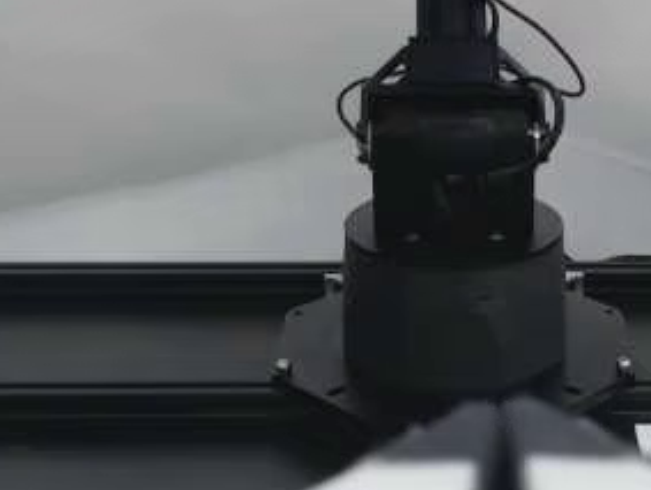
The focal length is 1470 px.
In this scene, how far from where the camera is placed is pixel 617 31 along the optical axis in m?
0.93

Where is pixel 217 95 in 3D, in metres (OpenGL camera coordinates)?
(-0.067, 0.094, -0.953)

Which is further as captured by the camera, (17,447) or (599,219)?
(599,219)

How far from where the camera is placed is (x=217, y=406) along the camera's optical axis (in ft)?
2.18

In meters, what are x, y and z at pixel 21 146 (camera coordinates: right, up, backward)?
(-0.185, 0.060, -0.935)

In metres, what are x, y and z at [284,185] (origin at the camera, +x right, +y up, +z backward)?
(-0.027, 0.039, -0.977)

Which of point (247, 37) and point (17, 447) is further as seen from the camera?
point (247, 37)

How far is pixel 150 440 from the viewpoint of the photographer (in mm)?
651

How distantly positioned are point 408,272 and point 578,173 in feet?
1.51

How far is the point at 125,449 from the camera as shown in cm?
64.6

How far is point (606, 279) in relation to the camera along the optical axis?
0.78 m

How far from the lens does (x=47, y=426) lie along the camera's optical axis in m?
0.67

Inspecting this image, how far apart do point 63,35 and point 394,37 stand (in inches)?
8.15

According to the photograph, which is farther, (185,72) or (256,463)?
(185,72)

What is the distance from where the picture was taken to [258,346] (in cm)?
74.3

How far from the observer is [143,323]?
77.6 cm

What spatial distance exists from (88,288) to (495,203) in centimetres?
33.4

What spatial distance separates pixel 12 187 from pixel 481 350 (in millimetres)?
468

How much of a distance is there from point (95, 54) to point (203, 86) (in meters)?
0.07

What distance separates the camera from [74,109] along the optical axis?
93.5 centimetres

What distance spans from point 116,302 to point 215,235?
0.12 metres
